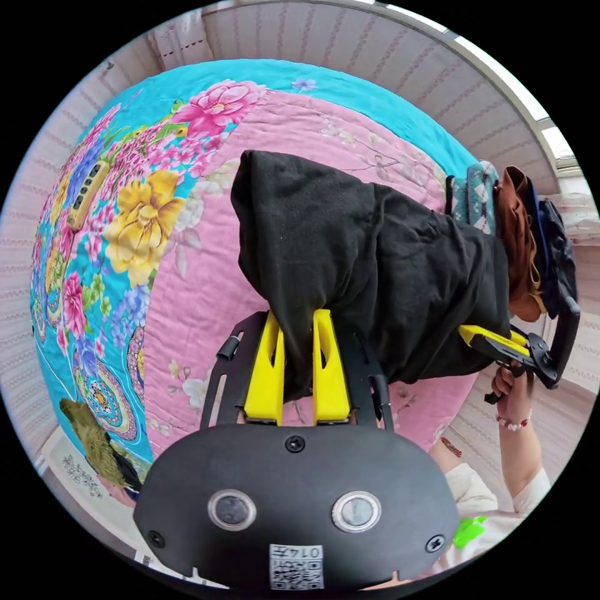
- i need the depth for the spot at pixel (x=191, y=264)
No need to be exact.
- 28 centimetres
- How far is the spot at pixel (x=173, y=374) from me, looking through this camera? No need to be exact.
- 29 centimetres
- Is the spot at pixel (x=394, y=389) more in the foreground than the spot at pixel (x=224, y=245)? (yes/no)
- no
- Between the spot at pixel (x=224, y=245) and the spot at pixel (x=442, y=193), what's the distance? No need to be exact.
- 54 centimetres
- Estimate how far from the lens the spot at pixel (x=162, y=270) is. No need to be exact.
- 28 centimetres
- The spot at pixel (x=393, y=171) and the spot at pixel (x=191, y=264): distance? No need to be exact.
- 47 centimetres
